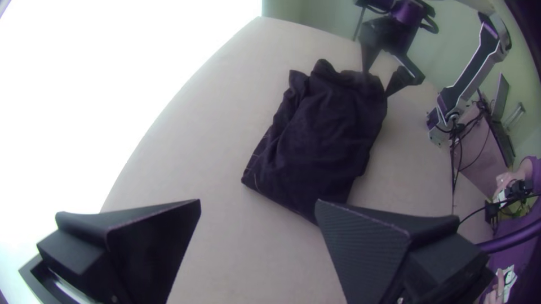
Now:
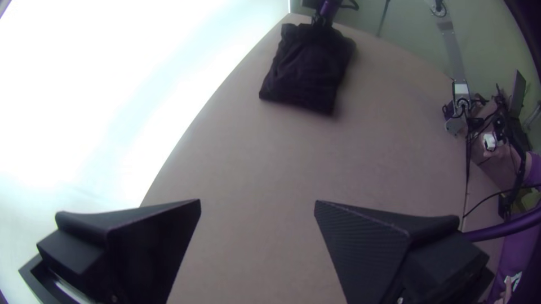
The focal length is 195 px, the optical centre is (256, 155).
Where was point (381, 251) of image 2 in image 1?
on the gripper
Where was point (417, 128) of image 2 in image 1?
[399, 139]
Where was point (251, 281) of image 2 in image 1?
out of view
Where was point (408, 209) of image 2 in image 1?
hidden
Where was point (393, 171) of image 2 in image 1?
[373, 191]
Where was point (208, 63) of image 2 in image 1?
[165, 70]
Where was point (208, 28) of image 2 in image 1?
[167, 31]
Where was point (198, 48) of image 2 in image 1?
[155, 52]
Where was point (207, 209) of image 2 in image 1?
hidden
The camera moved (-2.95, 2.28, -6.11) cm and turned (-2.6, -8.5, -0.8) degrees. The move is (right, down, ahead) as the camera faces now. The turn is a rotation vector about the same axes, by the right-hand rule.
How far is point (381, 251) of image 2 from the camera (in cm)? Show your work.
In image 1: it moves with the camera, so can't triangulate
Estimated depth: about 4.9 cm
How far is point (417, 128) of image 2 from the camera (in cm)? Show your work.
In image 1: (399, 139)
Lens distortion: too large to triangulate
Estimated depth: about 37.4 cm
